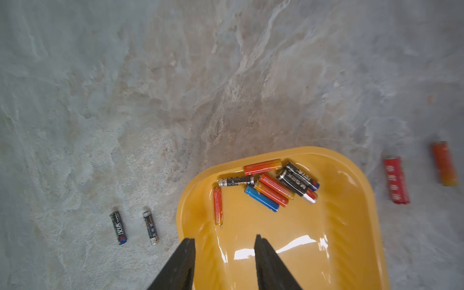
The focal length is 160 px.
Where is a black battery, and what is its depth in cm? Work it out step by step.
Location: (290, 167)
Edge pixels: (286, 163), (317, 188)
Size in the image = √((317 - 286)² + (188 - 163)²) = 40 px
Actual size ≈ 4.2 cm
Depth = focal length × actual size / size in the image = 160 × 4.2 / 40 = 16.8 cm
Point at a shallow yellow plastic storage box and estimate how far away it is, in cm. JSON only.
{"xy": [324, 238], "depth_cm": 18.7}
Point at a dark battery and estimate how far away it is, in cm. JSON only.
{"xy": [115, 215], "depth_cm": 22.3}
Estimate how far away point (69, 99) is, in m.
0.22
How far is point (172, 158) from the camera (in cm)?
20.8
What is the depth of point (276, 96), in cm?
18.3
